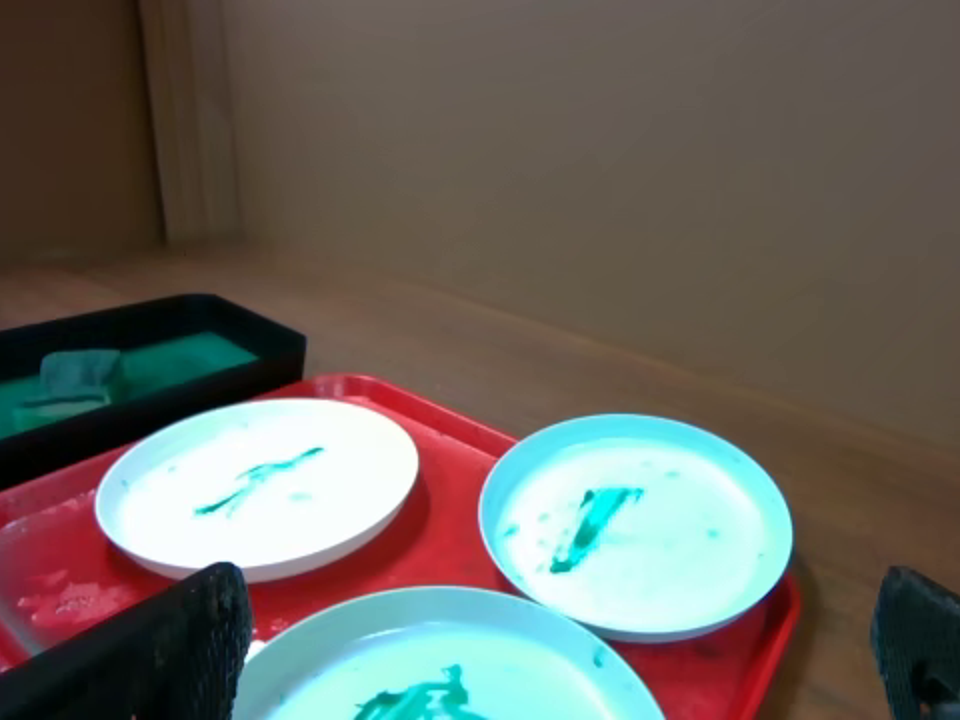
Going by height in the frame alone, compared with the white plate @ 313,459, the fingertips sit lower.
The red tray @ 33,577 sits 33.6 centimetres from the camera.
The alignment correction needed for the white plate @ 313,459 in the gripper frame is 17.6 centimetres to the left and 18.1 centimetres down.
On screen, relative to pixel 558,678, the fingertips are higher.
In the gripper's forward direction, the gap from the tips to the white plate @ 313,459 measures 30.9 centimetres.
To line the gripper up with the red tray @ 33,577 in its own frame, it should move 27.8 centimetres to the left and 17.3 centimetres down.
